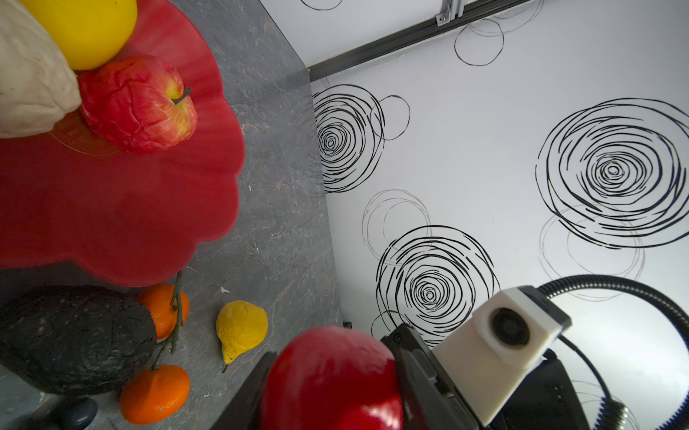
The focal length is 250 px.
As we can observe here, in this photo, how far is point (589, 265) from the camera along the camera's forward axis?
0.588m

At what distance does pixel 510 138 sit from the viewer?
2.127 feet

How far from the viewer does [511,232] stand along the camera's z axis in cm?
63.4

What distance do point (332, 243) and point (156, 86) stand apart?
549 millimetres

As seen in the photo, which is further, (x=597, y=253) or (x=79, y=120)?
(x=597, y=253)

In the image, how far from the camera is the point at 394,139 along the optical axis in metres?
0.730

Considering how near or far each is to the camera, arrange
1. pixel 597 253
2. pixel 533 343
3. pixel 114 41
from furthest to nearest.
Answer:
1. pixel 597 253
2. pixel 114 41
3. pixel 533 343

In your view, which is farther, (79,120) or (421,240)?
(421,240)

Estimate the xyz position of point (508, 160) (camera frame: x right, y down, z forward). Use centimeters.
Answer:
(41.6, -12.8, 64.6)

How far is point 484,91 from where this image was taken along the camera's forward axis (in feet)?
2.208

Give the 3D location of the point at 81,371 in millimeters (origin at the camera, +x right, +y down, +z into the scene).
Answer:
(-146, 81, 131)

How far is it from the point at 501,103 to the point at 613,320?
1.784 ft

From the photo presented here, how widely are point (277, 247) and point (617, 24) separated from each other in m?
0.903

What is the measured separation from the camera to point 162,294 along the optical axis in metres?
0.203

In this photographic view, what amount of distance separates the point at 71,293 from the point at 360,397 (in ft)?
0.603

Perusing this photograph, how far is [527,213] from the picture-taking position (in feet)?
2.057

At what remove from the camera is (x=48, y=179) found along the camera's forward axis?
16.5 centimetres

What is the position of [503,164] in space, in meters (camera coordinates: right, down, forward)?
(0.405, -0.121, 0.648)

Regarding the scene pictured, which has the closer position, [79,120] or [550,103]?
[79,120]

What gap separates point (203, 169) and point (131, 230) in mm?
98

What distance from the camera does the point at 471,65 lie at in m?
0.686

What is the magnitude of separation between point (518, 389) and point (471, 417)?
77 millimetres

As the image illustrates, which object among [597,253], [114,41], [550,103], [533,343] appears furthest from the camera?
[550,103]
